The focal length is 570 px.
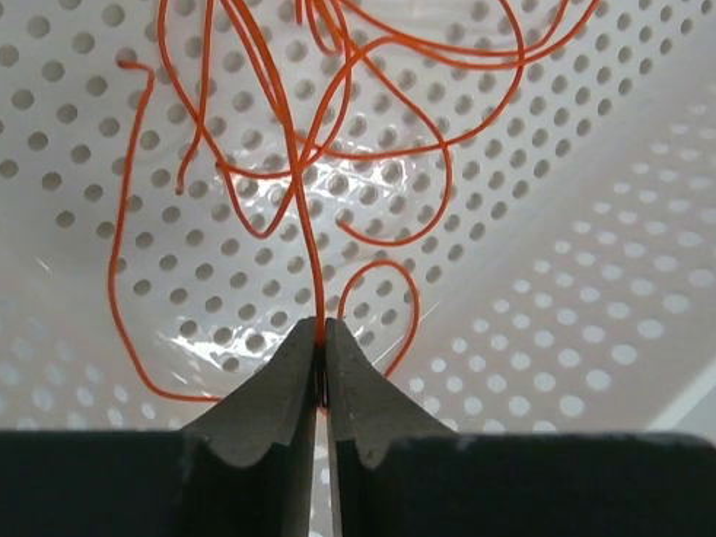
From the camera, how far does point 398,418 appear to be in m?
0.083

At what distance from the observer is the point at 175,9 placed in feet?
0.544

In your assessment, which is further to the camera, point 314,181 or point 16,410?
point 314,181

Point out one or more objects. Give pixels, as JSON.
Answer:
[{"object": "orange cable", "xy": [301, 170]}]

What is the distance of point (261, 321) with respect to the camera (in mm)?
203

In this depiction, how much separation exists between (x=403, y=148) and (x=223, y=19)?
7.3 centimetres

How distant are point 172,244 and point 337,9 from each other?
9.3 centimetres

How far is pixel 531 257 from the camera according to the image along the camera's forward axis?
22.5 centimetres

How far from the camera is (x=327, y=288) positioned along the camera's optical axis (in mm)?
209

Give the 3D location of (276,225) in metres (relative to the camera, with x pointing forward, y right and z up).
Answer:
(0.195, -0.028, 0.015)

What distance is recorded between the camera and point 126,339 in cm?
18.6

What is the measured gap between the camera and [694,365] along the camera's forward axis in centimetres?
16.9

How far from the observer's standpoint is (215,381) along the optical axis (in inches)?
8.00

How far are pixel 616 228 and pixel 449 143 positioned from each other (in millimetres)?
69

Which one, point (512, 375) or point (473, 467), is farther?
point (512, 375)

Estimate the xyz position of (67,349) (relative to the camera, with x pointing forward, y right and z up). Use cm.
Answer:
(17.0, -8.9, -2.5)

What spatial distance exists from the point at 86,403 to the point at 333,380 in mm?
96

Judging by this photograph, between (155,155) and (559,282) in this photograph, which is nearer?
(155,155)
